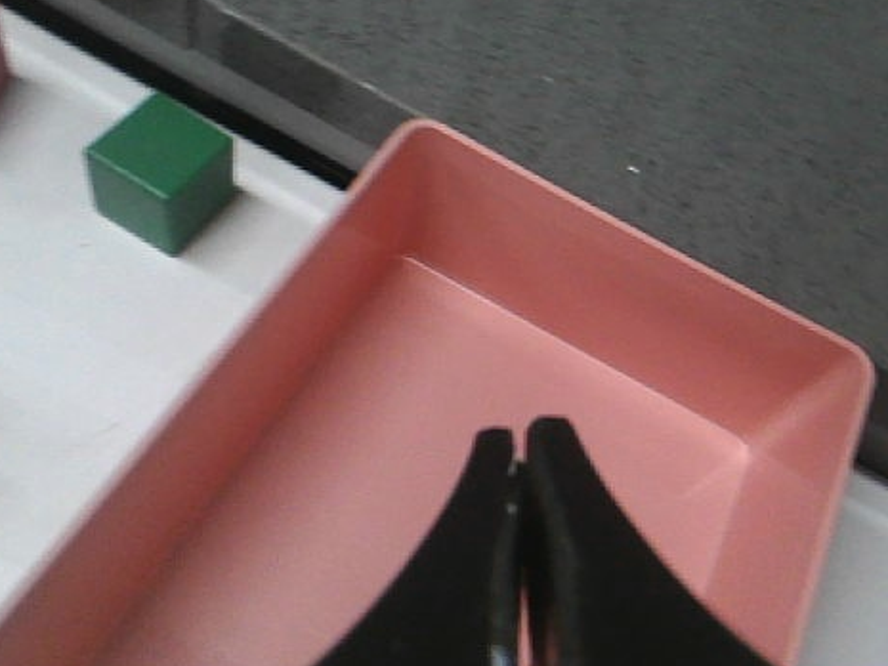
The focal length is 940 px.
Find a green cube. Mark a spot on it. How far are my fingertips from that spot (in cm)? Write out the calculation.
Where the fingertips would meet: at (541, 497), depth: about 11.7 cm
Green cube: at (161, 166), depth: about 44.5 cm
Ahead = object depth - fingertip depth = 44.5 - 11.7 = 32.8 cm
Right of the fingertips: about -17.1 cm
Down from the fingertips: about -6.6 cm
Distance = sqrt(ahead^2 + right^2 + down^2) = sqrt(32.8^2 + (-17.1)^2 + (-6.6)^2) = 37.6 cm
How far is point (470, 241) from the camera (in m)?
0.469
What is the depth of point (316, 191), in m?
0.518
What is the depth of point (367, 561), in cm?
41.2
